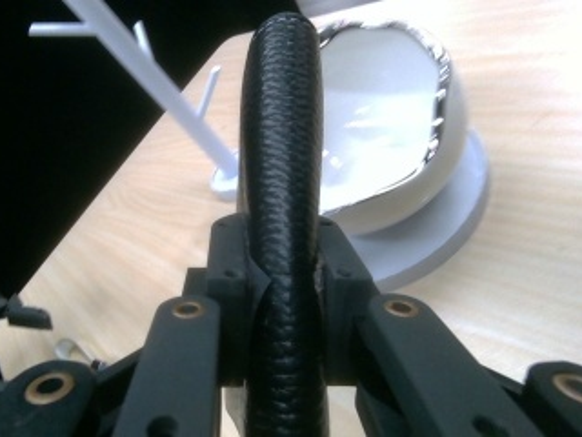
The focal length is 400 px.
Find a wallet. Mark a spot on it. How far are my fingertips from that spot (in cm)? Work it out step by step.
Where the fingertips would meet: pixel (265, 241), depth ≈ 11.2 cm
Wallet: pixel (284, 164), depth ≈ 9.0 cm
Ahead = object depth - fingertip depth = 9.0 - 11.2 = -2.2 cm
Right of the fingertips ≈ 0.3 cm
Down from the fingertips ≈ -1.9 cm
Distance = √(ahead² + right² + down²) = √((-2.2)² + 0.3² + (-1.9)²) = 2.9 cm
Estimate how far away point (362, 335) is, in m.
0.070
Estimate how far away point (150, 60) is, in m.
0.323
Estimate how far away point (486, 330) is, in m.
0.205
